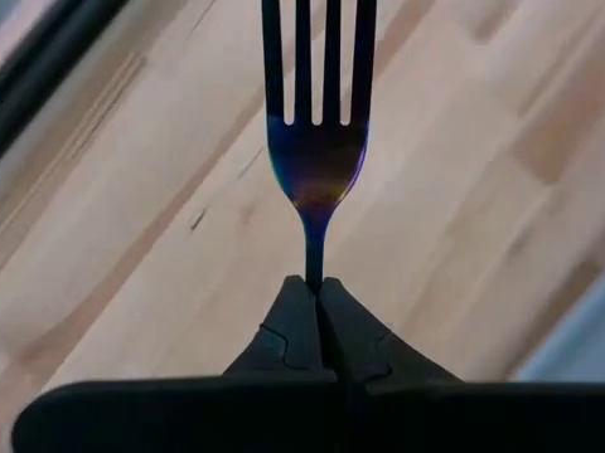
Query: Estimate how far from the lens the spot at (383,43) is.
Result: 25.7 cm
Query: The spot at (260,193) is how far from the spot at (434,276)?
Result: 12.2 cm
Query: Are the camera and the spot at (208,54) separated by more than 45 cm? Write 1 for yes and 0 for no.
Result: 0
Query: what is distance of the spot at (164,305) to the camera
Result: 23.6 cm
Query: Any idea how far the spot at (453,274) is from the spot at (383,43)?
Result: 15.3 cm
